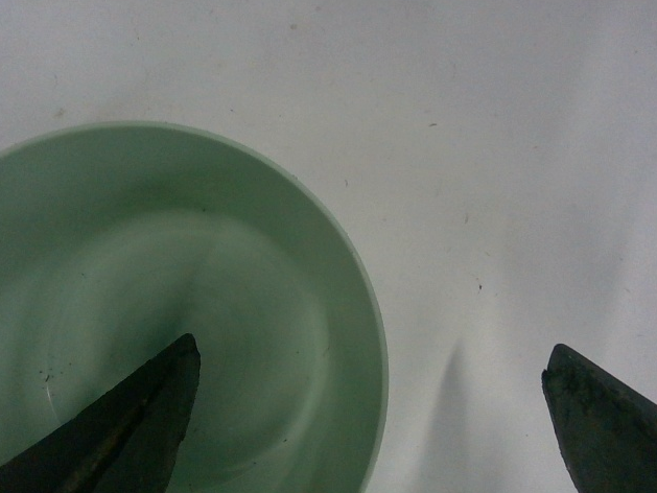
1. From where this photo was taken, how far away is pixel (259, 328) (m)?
0.135 m.
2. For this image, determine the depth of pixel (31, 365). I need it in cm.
12.5 cm.
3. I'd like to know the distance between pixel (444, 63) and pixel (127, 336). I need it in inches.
5.7 in.
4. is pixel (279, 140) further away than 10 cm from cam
Yes.
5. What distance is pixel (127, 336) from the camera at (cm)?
13.2 cm.
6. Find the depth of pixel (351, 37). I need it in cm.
15.5 cm.
